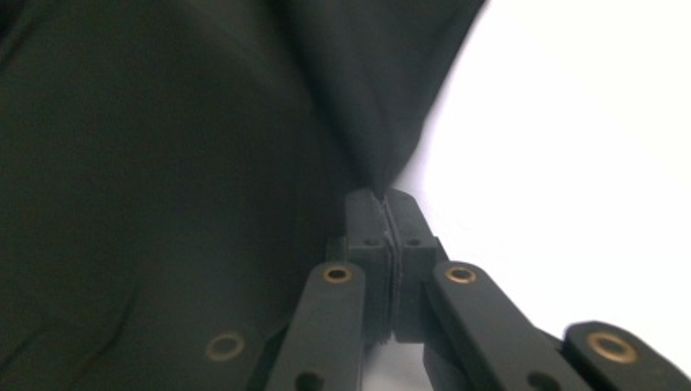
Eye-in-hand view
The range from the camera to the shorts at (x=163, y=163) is 13.5 centimeters.
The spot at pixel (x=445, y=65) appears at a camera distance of 13.3 centimeters.
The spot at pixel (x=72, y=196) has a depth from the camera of 13.1 centimeters.
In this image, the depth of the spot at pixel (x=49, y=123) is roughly 14.1 centimeters.
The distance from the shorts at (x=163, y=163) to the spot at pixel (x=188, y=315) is 5.8 centimeters.
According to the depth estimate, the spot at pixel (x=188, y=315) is 12.2 centimeters from the camera.
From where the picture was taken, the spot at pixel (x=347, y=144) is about 12.2 centimeters away.
